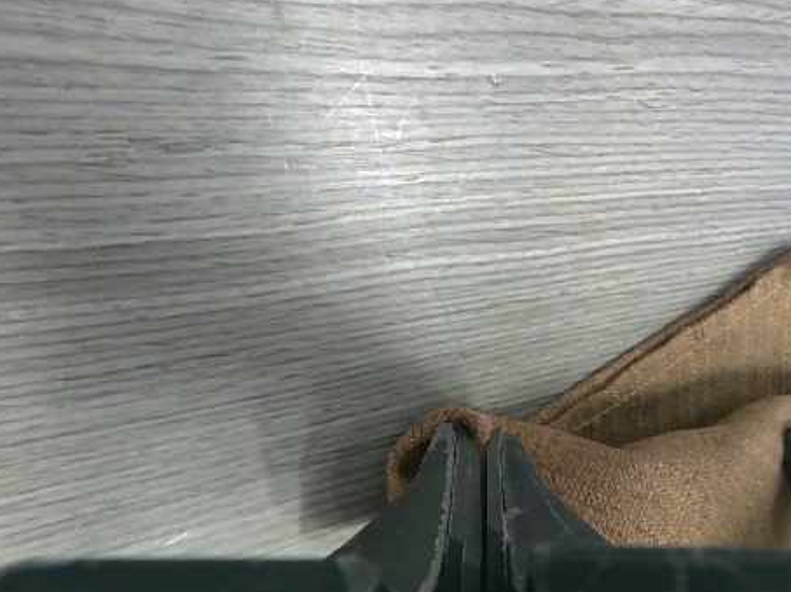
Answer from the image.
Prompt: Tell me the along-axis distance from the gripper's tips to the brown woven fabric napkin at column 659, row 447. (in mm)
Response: 14 mm

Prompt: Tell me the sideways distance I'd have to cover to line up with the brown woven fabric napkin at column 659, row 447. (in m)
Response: right 0.046 m

